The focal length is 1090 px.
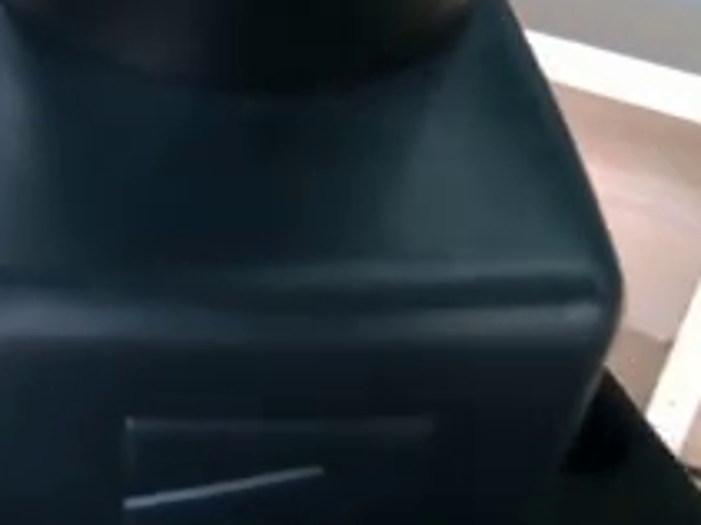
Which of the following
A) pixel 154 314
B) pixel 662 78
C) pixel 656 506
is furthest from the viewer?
pixel 662 78

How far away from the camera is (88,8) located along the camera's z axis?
65mm

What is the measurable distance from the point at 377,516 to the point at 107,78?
0.106 ft

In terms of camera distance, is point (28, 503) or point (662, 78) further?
point (662, 78)

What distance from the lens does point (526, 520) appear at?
0.074 m

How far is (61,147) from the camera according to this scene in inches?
2.48

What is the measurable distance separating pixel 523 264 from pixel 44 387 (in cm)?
2.7

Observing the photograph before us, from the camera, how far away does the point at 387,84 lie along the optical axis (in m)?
0.071

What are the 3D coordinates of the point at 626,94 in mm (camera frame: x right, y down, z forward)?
(106, -67, 462)

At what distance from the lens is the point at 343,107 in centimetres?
6.9

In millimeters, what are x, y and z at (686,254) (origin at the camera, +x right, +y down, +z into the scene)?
(150, -5, 551)

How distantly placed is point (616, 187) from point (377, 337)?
51.0cm

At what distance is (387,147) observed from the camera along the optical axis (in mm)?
68

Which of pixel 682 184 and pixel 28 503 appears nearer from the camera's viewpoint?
pixel 28 503

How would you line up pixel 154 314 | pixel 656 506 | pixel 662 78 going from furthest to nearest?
1. pixel 662 78
2. pixel 656 506
3. pixel 154 314

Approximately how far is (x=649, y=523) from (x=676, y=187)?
1.547ft

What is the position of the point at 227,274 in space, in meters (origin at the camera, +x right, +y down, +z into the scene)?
(-0.007, 0.001, 0.060)

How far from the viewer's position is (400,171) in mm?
67

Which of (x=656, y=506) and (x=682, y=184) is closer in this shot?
(x=656, y=506)

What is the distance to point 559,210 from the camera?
0.067 m

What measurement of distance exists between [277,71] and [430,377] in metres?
0.020

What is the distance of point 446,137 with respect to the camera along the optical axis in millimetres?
69
